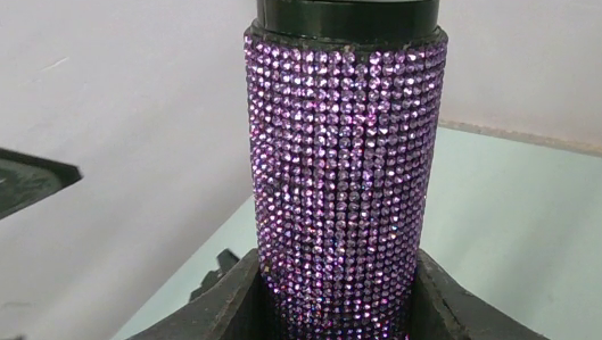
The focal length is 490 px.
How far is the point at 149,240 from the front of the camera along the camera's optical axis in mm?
831

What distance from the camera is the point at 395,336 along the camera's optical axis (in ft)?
0.38

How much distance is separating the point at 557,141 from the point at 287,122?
24.21 inches

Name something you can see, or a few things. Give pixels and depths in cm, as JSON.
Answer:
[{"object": "microphone", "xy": [344, 213], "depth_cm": 9.5}]

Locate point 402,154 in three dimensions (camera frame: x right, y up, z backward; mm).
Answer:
(20, 3, -93)

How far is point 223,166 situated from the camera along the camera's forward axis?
0.88 meters

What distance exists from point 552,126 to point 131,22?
0.60m

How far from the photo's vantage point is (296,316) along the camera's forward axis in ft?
0.36

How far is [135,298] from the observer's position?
2.747 ft

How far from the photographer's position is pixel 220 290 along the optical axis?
10.8cm

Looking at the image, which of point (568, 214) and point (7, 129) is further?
point (7, 129)

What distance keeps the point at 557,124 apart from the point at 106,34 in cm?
62.5

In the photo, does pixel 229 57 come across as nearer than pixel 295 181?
No

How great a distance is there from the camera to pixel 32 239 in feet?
2.38

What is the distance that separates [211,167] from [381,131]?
0.80 m

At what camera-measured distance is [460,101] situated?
2.303ft

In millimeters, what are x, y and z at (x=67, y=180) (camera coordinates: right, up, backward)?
(-151, -7, -331)

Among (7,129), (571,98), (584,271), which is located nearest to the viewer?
(584,271)
